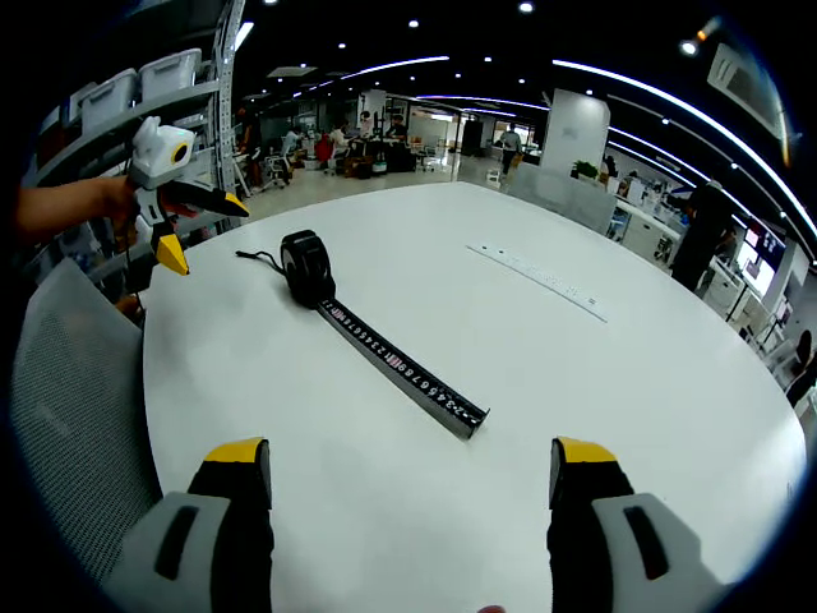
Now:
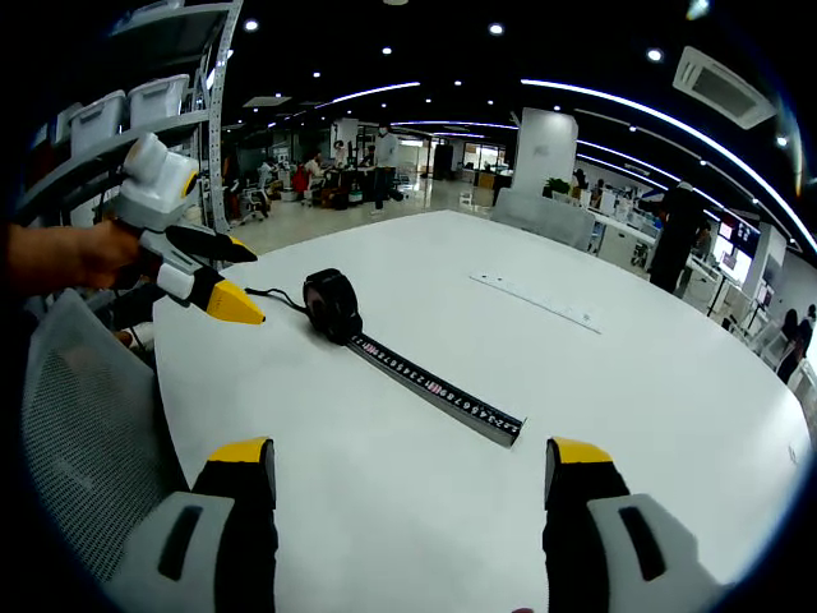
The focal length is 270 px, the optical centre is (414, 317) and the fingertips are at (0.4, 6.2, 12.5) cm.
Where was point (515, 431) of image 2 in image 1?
[475, 422]
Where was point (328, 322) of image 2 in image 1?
[298, 284]
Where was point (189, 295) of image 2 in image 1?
[152, 247]
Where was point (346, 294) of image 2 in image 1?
[318, 256]
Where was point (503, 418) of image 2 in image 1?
[464, 405]
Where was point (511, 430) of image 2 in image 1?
[471, 420]
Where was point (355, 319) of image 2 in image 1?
[327, 283]
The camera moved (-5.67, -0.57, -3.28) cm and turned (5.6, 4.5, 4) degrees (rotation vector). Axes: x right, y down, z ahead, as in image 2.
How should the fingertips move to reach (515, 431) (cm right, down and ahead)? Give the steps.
In image 1: (475, 422)
Lens distortion: too large to triangulate
Estimated depth: about 23.5 cm
Right of the camera: about 9.9 cm
Down from the camera: about 11.2 cm
Offset = (right, down, depth) - fingertips = (9.9, 11.2, 23.5) - (0.4, 6.2, 12.5) = (9.5, 5.0, 11.0) cm
If I closed now, would that point be between the fingertips? no
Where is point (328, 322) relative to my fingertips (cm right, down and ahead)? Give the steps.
In image 1: (298, 284)
Lens distortion: too large to triangulate
Estimated depth: about 33.8 cm
Right of the camera: about -11.1 cm
Down from the camera: about 0.7 cm
Offset = (right, down, depth) - fingertips = (-11.1, 0.7, 33.8) - (0.4, 6.2, 12.5) = (-11.5, -5.5, 21.3) cm
If I closed now, would that point be between the fingertips? no
